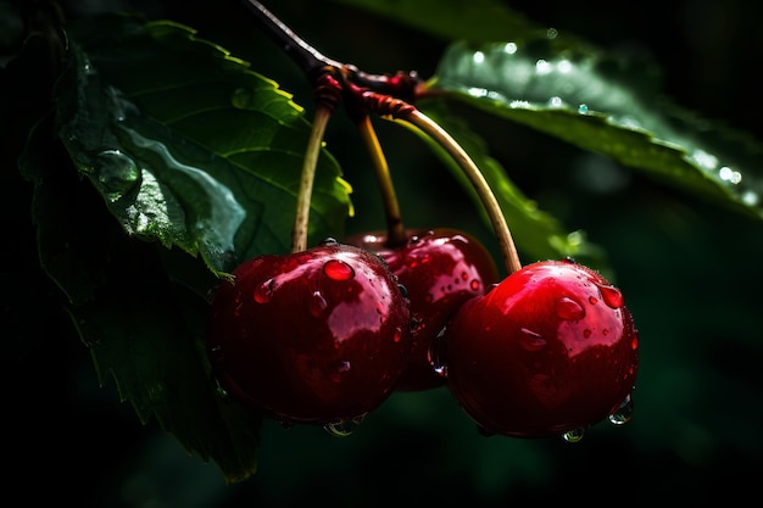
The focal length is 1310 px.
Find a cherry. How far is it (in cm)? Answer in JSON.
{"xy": [310, 333], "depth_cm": 14.1}
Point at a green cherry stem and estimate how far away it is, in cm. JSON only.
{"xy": [458, 157], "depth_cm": 16.4}
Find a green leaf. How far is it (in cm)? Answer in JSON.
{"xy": [134, 311], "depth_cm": 15.6}
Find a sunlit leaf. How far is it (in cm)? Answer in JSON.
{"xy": [189, 143], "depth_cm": 16.1}
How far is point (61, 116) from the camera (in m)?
0.152
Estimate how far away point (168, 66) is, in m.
0.165
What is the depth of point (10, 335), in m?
0.161
